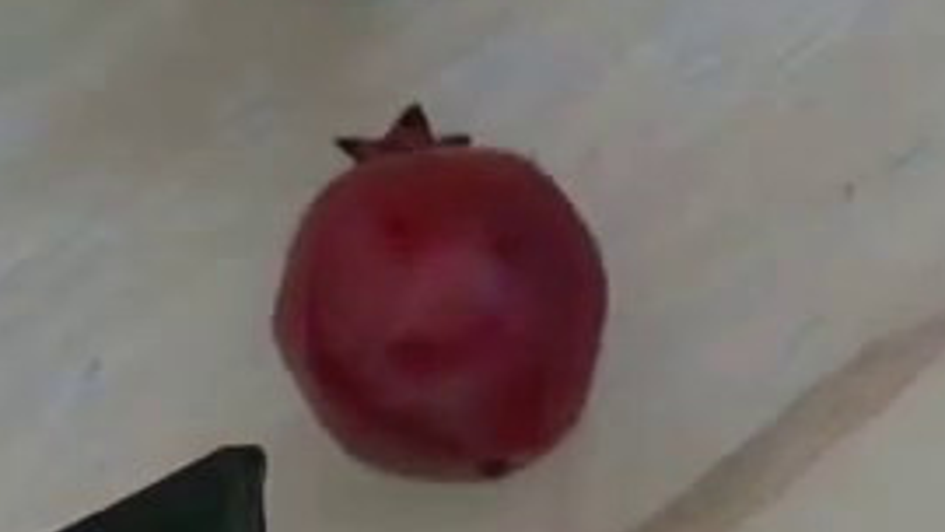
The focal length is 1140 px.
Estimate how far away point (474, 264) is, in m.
0.15
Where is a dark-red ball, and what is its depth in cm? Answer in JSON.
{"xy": [442, 309], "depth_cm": 15.1}
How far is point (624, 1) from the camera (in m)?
0.20
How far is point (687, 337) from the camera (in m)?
0.20
